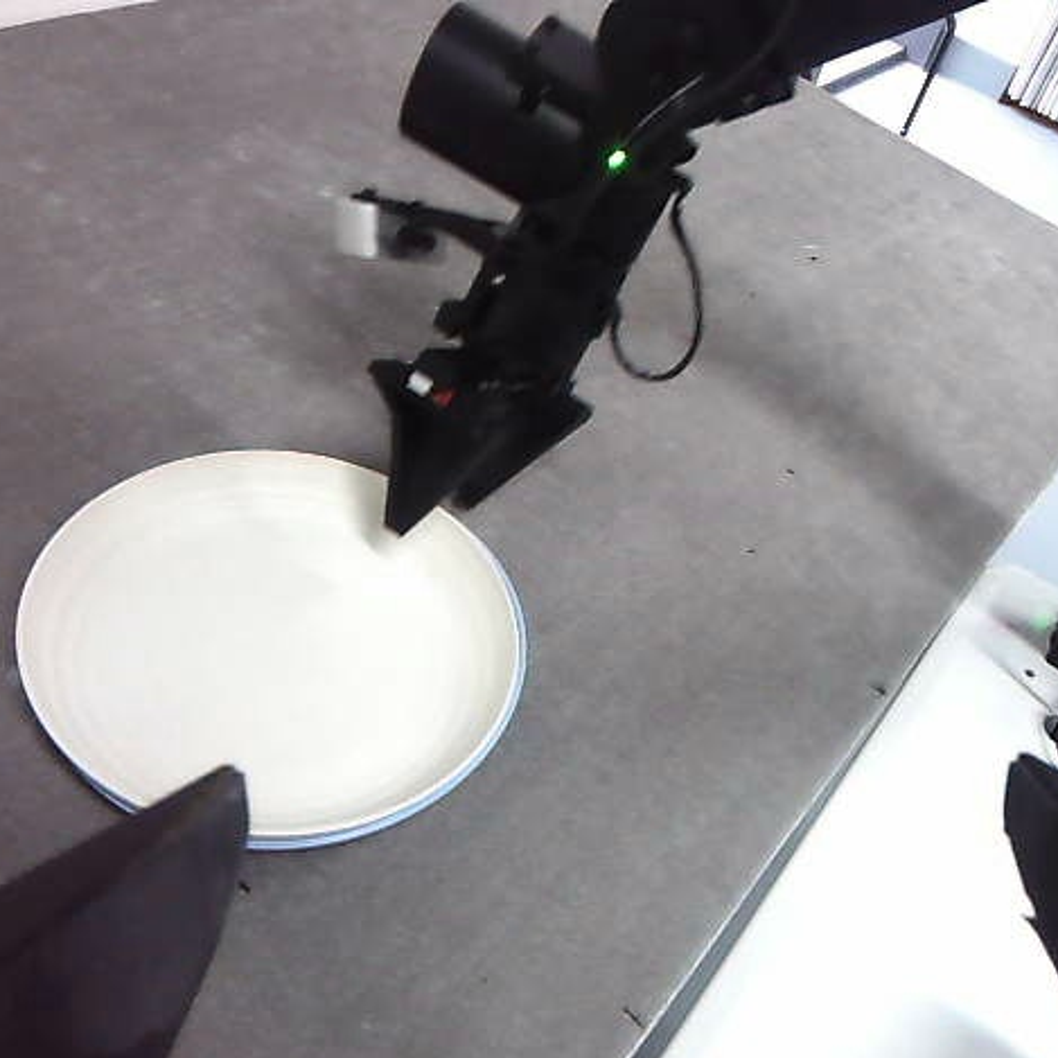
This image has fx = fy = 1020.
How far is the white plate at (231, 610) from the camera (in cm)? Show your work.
Physical size ~ 21.7 cm
Edges: (31, 572), (506, 719)
Size in pixels = sqrt((506 - 31)**2 + (719 - 572)**2) = 497 px
Depth = focal length * physical size / size in pixels = 1020 * 21.7 / 497 = 44.5 cm
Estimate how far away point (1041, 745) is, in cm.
53.9
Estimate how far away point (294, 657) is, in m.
0.47
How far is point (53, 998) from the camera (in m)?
0.09
